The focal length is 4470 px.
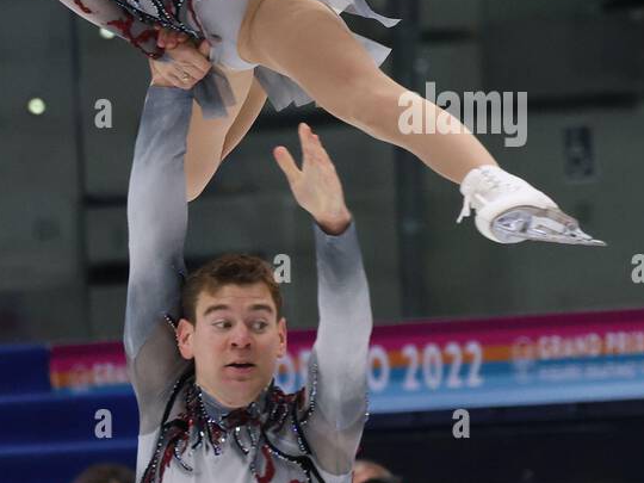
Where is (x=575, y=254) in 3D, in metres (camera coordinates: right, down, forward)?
(0.69, 0.04, 12.19)

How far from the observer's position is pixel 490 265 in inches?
485

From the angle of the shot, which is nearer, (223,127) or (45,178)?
(223,127)

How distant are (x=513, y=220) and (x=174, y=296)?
0.61 metres

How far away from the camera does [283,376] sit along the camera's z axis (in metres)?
12.2

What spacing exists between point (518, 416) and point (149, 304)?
18.6ft

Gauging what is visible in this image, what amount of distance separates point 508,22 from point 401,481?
130 centimetres

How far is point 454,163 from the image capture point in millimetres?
6652

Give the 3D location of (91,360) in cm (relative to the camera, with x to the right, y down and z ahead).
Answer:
(-68, 35, 1319)

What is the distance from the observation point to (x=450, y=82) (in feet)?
40.2

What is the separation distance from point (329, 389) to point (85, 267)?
6.61 metres

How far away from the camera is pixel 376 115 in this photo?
669 centimetres

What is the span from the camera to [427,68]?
1223 cm

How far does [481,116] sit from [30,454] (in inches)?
72.1

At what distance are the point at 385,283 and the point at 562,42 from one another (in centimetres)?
83

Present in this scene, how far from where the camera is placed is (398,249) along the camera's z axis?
12.4 meters

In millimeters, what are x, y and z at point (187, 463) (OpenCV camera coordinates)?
(-197, 326, 6582)

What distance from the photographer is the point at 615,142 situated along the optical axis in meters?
12.0

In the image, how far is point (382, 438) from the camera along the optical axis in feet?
40.5

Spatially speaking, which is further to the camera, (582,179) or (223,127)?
(582,179)

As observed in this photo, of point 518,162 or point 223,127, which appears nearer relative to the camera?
point 223,127
